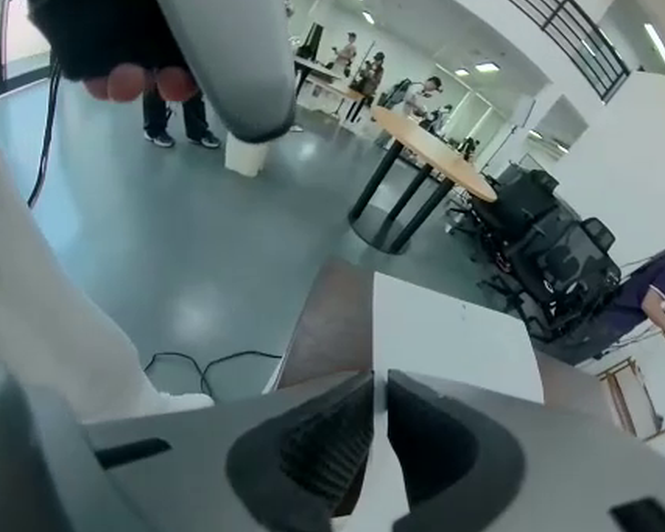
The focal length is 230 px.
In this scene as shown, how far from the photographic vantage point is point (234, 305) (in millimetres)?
1039

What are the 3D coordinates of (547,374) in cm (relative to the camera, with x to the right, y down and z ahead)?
(37.8, 20.5, 29.7)

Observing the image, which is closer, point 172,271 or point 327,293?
point 327,293

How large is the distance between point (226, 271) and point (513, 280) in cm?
287.2

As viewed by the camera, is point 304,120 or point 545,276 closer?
point 545,276

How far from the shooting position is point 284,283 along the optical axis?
3.979ft

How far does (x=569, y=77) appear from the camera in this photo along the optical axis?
1.705 meters

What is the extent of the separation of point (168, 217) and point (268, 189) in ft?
2.332

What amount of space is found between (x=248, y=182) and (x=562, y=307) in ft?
9.555

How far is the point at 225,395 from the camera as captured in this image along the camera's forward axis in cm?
79.4

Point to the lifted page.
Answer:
(452,324)

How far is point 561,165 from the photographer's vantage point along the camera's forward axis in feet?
8.040

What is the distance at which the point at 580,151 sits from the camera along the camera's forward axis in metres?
2.119

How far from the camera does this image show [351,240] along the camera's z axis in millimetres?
1647

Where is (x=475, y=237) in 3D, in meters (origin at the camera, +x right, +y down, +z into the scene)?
(1.820, -0.370, 2.646)

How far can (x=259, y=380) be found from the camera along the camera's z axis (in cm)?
87.4

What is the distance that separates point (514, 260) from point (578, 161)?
2.616 metres
